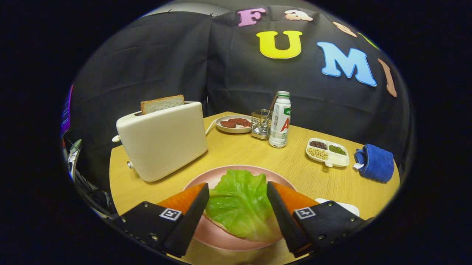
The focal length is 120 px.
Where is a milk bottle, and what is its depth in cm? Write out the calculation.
Location: (280, 119)
Edges: (271, 118), (290, 120)
Size in pixels = √((290 − 271)² + (120 − 118)²) = 19 px
True size ≈ 5.6 cm
Distance = focal length × true size / size in pixels = 120 × 5.6 / 19 = 35.4 cm
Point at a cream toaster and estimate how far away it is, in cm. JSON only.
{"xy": [162, 138], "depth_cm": 21.4}
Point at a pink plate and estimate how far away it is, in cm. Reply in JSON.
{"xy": [207, 177], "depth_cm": 22.7}
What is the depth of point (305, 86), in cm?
50.8
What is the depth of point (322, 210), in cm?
5.7
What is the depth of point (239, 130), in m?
0.463
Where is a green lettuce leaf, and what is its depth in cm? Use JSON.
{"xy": [239, 204], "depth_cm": 14.3}
